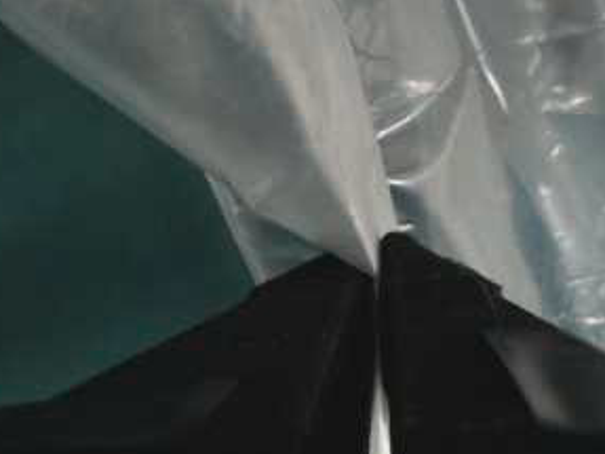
Q: How far does the camera sit from point (382, 51)? A rough figure will do.
A: About 17cm
Q: How far back from the lens is point (30, 330)? A rough figure will do.
A: About 15cm
Q: Can you tell if point (9, 117) is more than 10cm away from the camera? Write 1 for yes and 0 for no.
A: 1
Q: Guess how far point (140, 195) is from the lens. A rough figure will do.
A: About 16cm
Q: So how far away from us is point (53, 138) in this picture? A rough figure will do.
A: About 15cm
